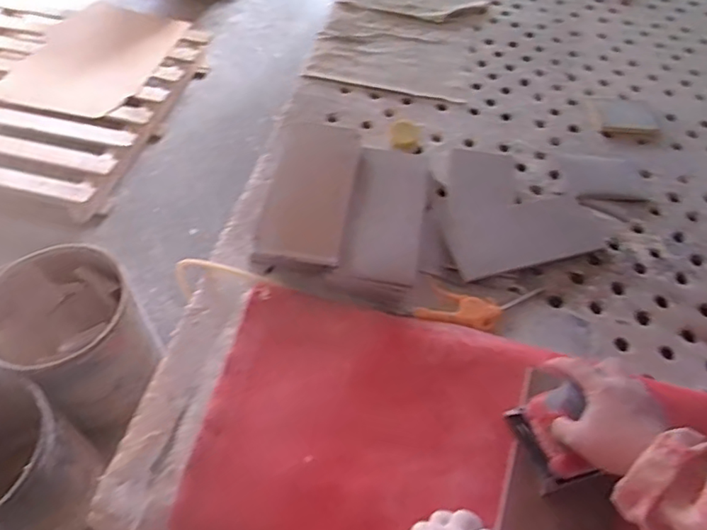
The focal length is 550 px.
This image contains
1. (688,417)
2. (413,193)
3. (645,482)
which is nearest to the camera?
(645,482)

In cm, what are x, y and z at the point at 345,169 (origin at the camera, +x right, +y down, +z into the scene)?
(-1.4, -15.8, 91.7)

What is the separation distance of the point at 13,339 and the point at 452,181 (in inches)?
42.04

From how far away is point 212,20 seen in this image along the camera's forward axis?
100.01 inches

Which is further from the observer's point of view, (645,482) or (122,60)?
(122,60)

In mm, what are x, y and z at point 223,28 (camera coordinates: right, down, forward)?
(-592, -1076, 2513)

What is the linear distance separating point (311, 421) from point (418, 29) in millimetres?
999

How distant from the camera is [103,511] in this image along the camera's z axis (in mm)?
678

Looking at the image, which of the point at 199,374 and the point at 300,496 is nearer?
the point at 300,496

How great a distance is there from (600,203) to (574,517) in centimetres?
58.5

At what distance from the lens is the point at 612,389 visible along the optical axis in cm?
56.8

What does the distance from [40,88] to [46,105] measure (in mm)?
107

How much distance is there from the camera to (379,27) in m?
1.339

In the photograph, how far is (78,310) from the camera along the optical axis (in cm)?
136.4

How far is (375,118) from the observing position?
112.9 cm

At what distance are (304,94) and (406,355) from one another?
651 millimetres

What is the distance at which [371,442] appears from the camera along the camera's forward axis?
70.0 cm

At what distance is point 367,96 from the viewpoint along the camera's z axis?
1.163m

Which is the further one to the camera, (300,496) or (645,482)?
(300,496)

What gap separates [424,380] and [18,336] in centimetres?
104.8

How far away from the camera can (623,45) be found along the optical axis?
1336 millimetres

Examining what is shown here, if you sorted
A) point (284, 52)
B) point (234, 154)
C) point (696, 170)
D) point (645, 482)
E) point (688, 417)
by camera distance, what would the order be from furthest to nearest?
point (284, 52)
point (234, 154)
point (696, 170)
point (688, 417)
point (645, 482)

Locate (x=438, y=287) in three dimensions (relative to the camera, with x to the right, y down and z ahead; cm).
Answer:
(13.5, 3.6, 88.2)
